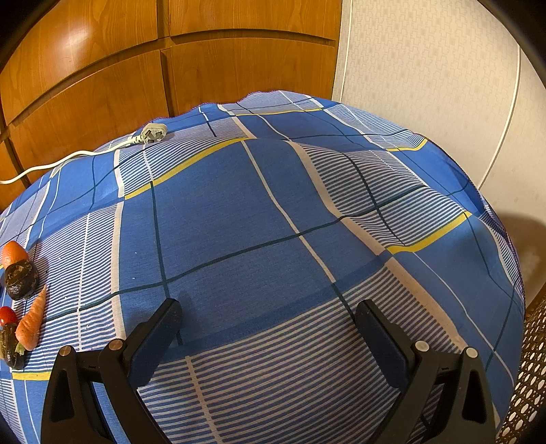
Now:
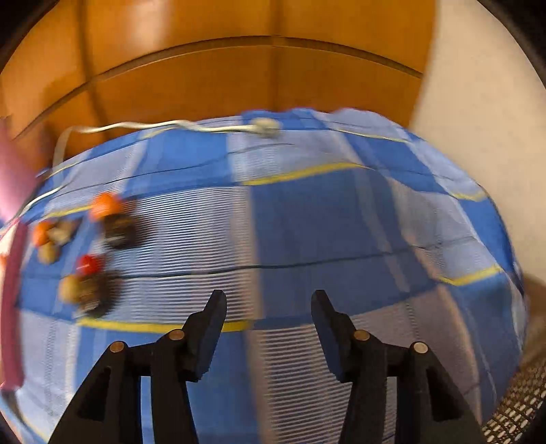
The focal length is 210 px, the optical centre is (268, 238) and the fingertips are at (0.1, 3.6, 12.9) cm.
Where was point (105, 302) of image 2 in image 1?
[20, 354]
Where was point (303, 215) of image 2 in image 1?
[180, 215]
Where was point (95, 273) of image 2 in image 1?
[5, 326]
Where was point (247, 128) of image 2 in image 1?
[135, 140]
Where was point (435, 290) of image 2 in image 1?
[385, 266]
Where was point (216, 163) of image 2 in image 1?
[102, 185]
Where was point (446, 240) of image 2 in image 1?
[385, 199]
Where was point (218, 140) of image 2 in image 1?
[108, 159]
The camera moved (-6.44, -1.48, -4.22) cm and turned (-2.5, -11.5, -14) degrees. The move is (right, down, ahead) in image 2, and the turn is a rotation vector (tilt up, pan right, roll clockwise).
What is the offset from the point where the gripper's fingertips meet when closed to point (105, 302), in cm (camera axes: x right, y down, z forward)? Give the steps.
Same point in image 1: (20, 354)
Lens distortion: too large to triangulate
Depth ~ 14.0 cm
Right of the camera ~ -14.8 cm
Down from the camera ~ 5.8 cm
From the fingertips = (right, down, depth) - fingertips = (-14.8, 5.8, 14.0) - (0.1, 3.6, 12.9) = (-14.9, 2.2, 1.1) cm
Between the fingers? no
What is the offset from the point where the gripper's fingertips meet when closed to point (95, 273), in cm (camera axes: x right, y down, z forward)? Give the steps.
Same point in image 1: (5, 326)
Lens distortion: too large to triangulate
Depth ~ 14.5 cm
Right of the camera ~ -16.2 cm
Down from the camera ~ 3.3 cm
From the fingertips = (right, down, depth) - fingertips = (-16.2, 3.3, 14.5) - (0.1, 3.6, 12.9) = (-16.3, -0.3, 1.6) cm
Between the fingers? no
